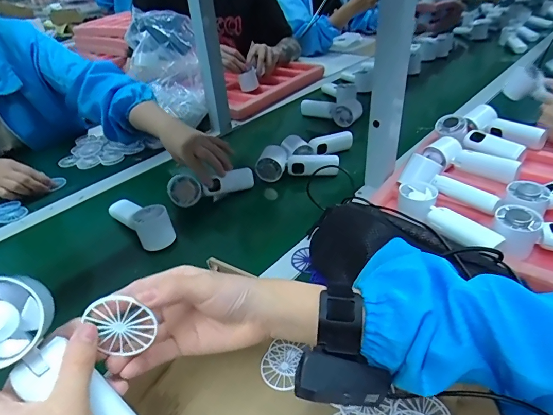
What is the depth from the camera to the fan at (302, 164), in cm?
73.4
